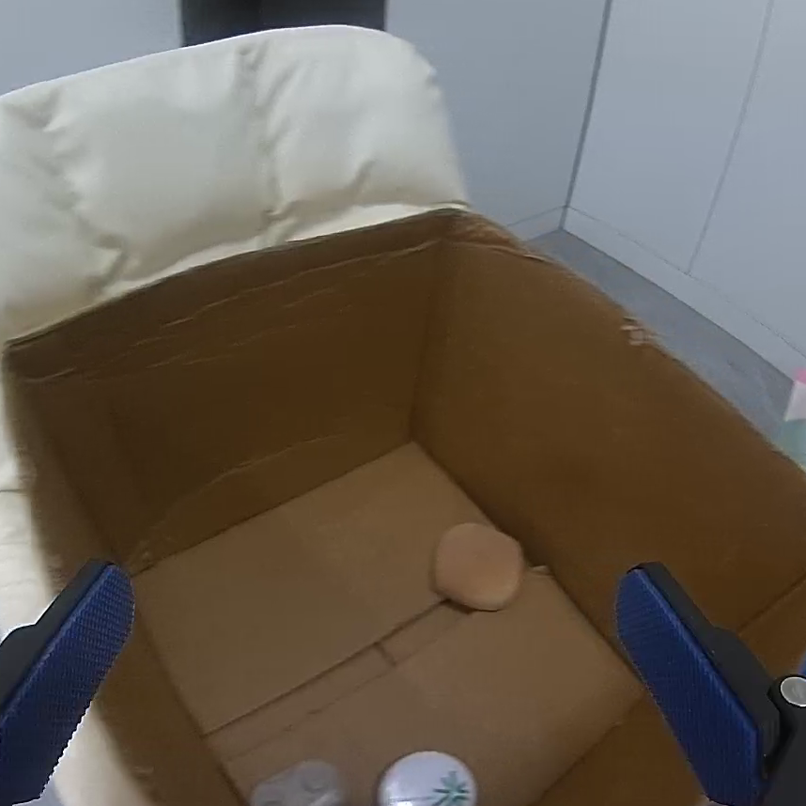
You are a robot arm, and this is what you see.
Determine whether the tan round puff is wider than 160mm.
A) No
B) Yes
A
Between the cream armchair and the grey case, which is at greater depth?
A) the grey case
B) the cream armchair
B
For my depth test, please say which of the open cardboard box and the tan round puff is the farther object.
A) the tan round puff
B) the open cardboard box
A
